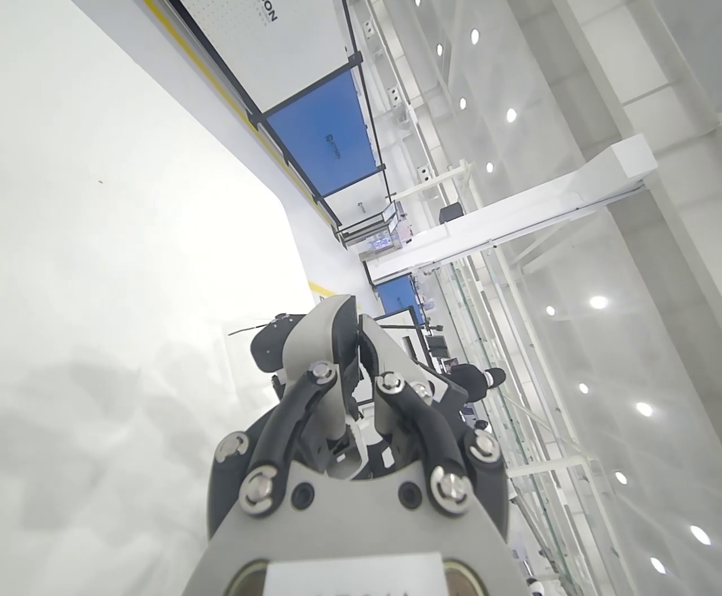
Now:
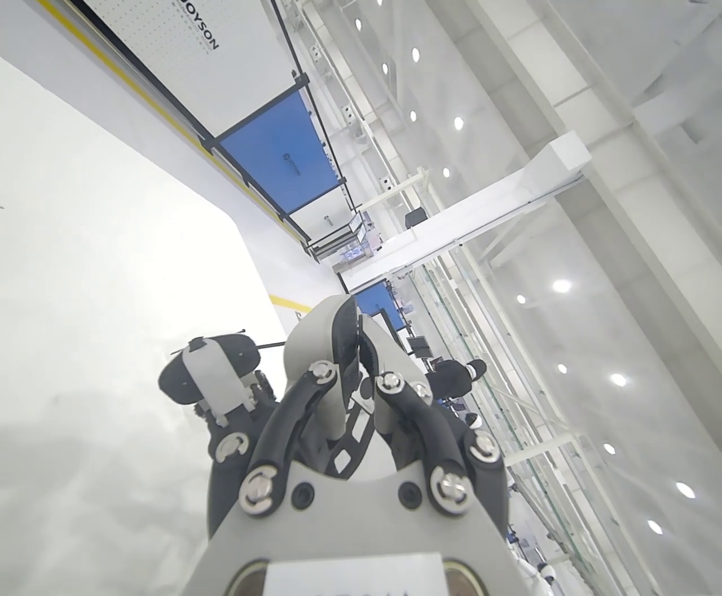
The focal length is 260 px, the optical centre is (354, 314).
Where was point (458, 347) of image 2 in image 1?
[475, 351]
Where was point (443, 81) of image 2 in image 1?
[501, 70]
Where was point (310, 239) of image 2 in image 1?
[341, 224]
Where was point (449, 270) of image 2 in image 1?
[477, 271]
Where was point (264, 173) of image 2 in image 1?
[304, 152]
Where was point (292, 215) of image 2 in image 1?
[326, 198]
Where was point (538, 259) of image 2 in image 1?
[577, 271]
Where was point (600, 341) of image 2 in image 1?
[630, 365]
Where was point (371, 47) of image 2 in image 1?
[428, 27]
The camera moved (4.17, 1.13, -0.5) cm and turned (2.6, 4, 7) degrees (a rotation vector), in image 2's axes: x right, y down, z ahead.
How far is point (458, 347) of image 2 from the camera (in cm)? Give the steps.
In image 1: (475, 351)
Lens distortion: small
Corrected for the turn = (475, 351) rotated by (-2.6, -4, -7) degrees = (458, 348)
Shift in y = 348 - 347 = 1 px, too small to triangulate
Estimated depth ≈ 464.7 cm
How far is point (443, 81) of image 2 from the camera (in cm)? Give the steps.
In image 1: (501, 70)
Lens distortion: too large to triangulate
Estimated depth ≈ 316.0 cm
